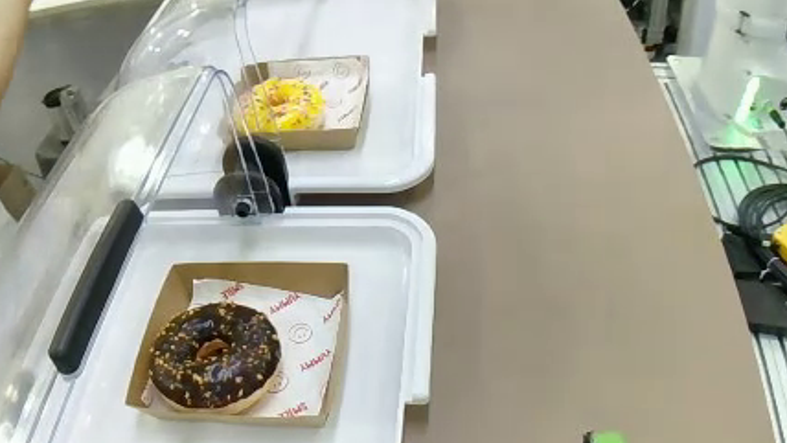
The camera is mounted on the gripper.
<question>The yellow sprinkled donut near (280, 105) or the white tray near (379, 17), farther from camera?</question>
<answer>The white tray</answer>
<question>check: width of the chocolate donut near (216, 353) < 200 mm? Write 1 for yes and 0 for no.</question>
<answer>1</answer>
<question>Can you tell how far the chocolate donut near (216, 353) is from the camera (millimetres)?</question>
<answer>Around 453 mm</answer>
